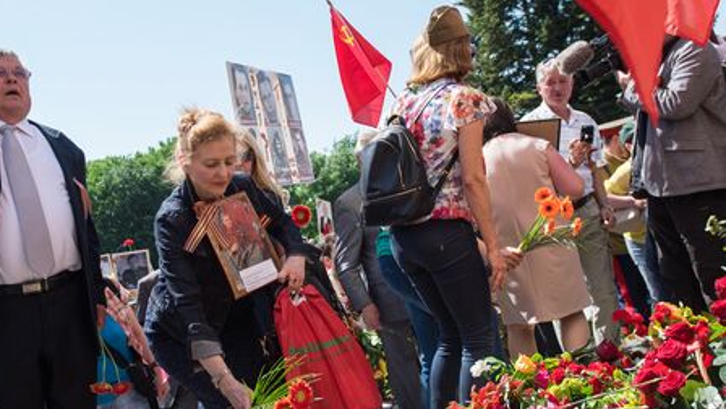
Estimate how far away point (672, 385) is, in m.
2.404
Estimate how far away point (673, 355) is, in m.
2.539
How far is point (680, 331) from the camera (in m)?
2.617
